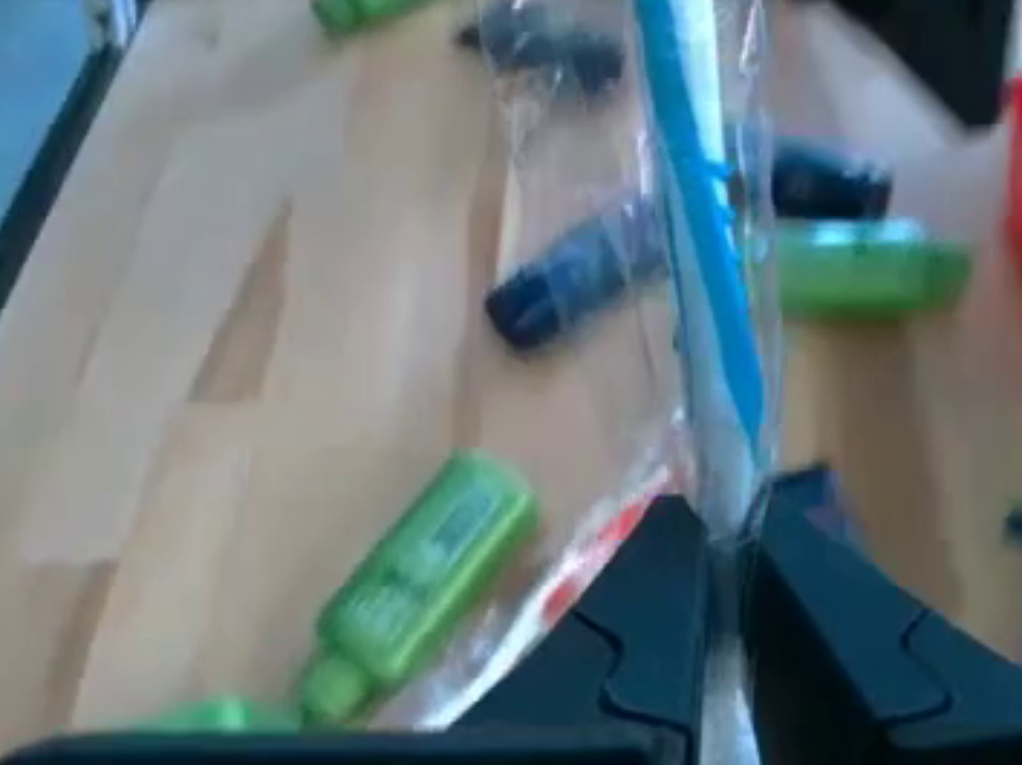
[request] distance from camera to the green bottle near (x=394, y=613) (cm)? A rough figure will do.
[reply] It's about 30cm away.
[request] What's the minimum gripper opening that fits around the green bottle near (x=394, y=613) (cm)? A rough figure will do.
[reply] About 4cm, judging by the image.
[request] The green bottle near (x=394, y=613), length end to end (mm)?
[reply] Approximately 101mm.
